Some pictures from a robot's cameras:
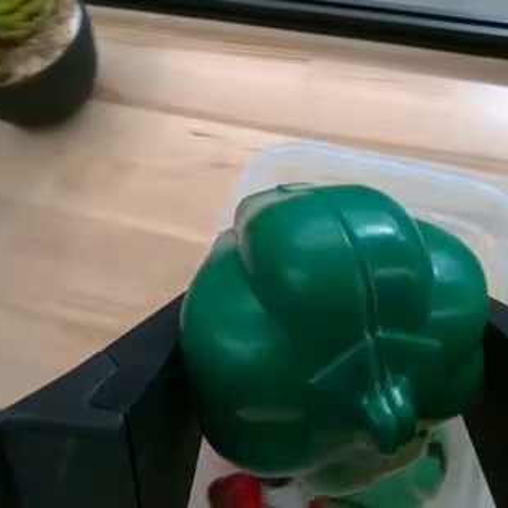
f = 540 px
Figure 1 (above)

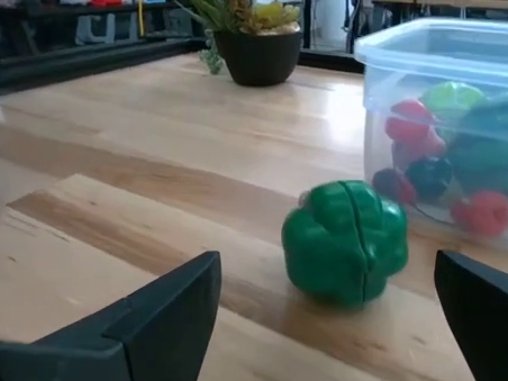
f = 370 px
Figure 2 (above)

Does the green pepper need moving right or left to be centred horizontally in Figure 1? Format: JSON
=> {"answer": "left"}
